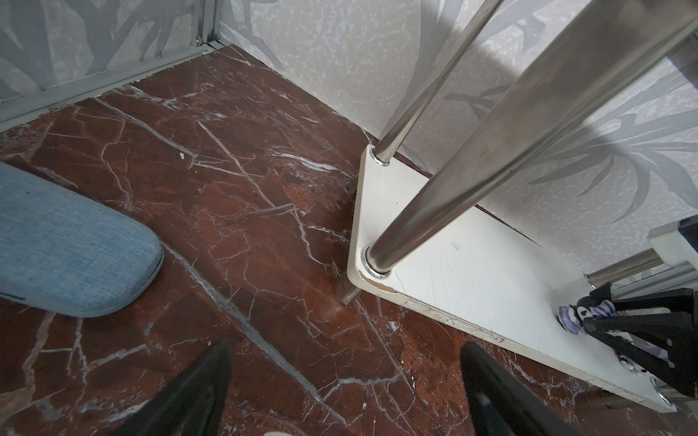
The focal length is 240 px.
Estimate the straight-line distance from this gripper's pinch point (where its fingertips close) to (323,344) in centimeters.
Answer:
13.7

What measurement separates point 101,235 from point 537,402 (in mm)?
227

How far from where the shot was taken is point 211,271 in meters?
0.21

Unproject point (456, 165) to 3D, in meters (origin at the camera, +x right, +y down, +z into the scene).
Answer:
(0.063, -0.028, 0.143)

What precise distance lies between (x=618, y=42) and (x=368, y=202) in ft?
0.62

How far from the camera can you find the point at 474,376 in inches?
3.29

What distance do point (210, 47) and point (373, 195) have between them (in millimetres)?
404

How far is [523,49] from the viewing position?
420mm

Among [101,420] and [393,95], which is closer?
[101,420]

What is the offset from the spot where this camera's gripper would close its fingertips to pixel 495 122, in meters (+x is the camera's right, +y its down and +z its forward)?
(0.077, -0.096, 0.032)

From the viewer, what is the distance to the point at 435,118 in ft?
1.68

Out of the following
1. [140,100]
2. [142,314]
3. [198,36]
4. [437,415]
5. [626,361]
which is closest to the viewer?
[142,314]

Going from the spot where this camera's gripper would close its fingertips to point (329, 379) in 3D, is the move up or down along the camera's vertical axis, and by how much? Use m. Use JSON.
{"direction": "down", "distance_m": 0.076}

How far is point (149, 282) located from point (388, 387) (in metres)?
0.21

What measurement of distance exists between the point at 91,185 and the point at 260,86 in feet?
0.93

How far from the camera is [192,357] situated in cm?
17.0

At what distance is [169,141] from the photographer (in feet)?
0.86

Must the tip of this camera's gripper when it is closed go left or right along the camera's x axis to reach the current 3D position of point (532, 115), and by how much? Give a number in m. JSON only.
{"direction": "right", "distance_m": 0.087}

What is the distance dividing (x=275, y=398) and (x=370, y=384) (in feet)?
0.28

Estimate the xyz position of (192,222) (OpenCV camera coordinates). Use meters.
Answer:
(-0.142, 0.005, 0.223)

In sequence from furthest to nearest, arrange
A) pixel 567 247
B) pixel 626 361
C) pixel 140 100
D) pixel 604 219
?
1. pixel 567 247
2. pixel 604 219
3. pixel 626 361
4. pixel 140 100

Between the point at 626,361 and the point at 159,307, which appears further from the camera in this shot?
the point at 626,361

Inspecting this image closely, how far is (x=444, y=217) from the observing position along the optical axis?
0.15m

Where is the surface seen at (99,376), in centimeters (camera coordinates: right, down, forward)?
(-14.7, 8.8, 14.4)

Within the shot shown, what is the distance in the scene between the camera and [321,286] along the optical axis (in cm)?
25.0

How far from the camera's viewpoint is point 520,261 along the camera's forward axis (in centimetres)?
35.4

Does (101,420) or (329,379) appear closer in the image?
(101,420)
